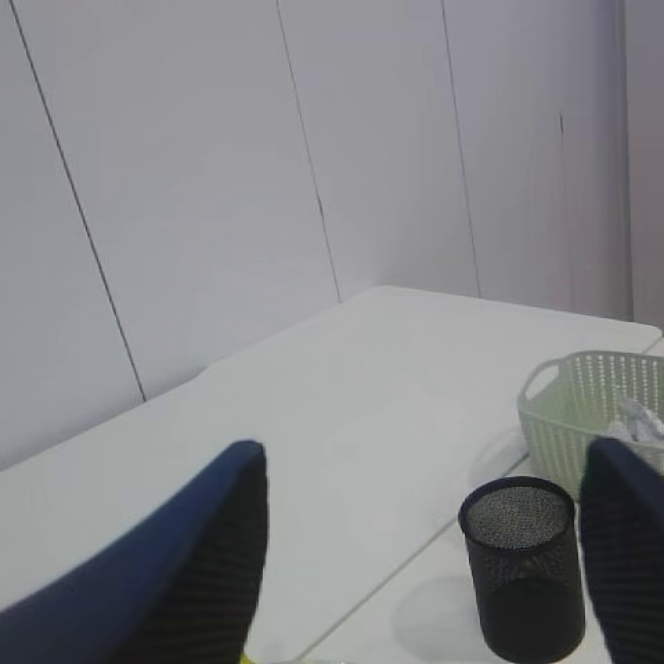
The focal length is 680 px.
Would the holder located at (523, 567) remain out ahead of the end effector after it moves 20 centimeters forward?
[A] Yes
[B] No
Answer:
A
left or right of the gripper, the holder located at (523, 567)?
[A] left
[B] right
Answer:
B
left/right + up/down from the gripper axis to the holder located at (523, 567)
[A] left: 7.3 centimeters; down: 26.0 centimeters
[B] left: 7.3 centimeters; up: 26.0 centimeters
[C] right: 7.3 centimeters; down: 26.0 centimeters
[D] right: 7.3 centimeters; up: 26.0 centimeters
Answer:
C
